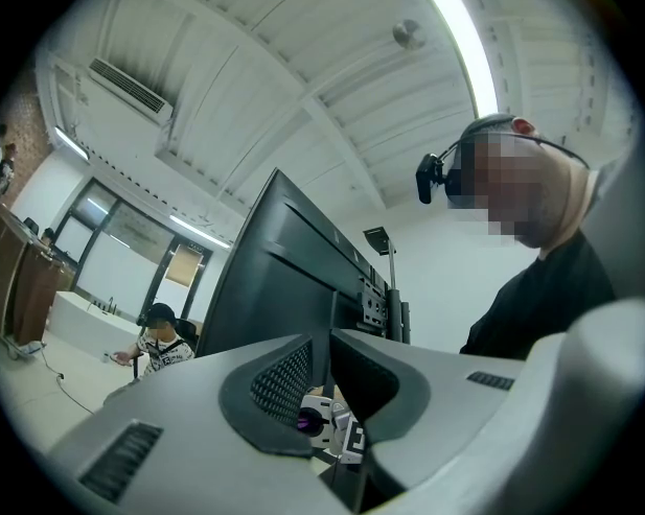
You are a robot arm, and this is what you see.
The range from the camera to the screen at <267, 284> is 274 mm.
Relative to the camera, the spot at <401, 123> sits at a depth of 1038 mm.
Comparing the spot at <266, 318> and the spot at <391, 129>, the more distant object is the spot at <391, 129>.
